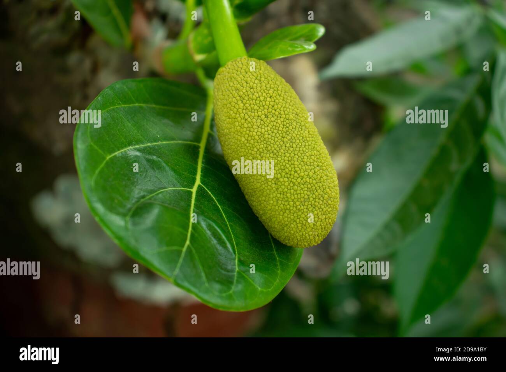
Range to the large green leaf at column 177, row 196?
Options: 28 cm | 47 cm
28 cm
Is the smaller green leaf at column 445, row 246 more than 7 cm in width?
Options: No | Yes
No
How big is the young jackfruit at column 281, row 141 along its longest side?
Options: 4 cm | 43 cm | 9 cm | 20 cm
9 cm
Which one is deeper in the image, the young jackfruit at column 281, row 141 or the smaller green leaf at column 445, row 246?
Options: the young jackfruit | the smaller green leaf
the smaller green leaf
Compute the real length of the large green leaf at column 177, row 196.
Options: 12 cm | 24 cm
12 cm
